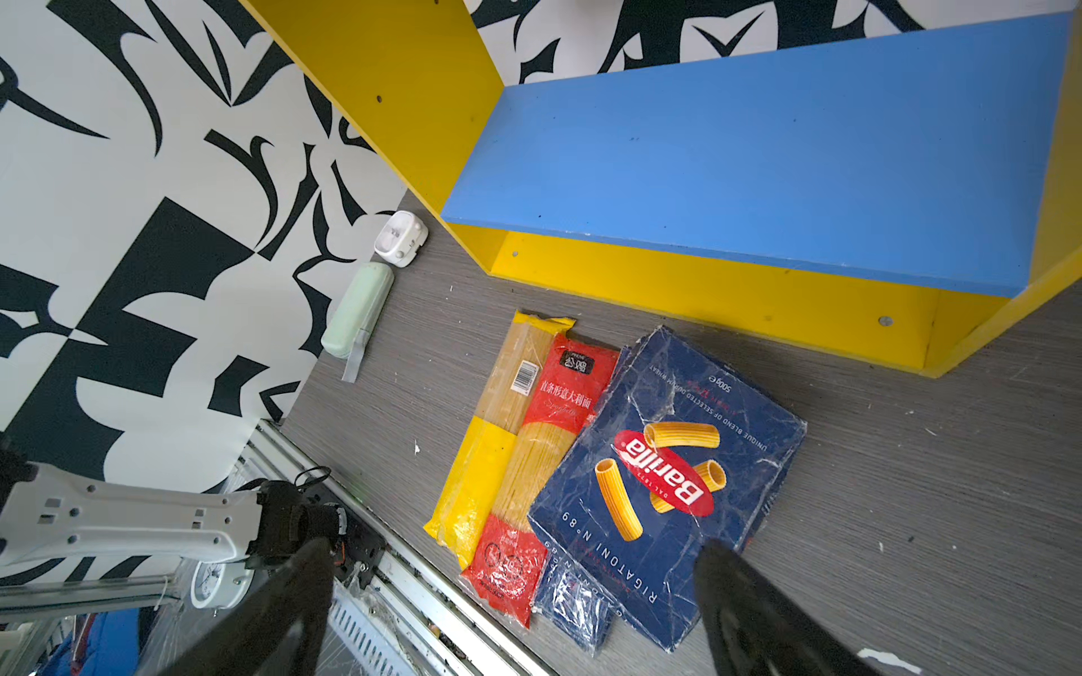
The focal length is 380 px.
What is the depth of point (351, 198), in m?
0.78
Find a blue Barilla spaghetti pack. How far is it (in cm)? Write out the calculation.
Position in the image: (670, 475)
Opposite edges: (599, 585), (737, 373)
Apparent size = √((737 − 599)² + (585 − 373)²) = 253 px
Real size ≈ 19.8 cm
Distance from the camera = focal length × real size / apparent size = 380 × 19.8 / 253 = 29.7 cm
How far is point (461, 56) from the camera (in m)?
0.46
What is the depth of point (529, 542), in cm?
39.6
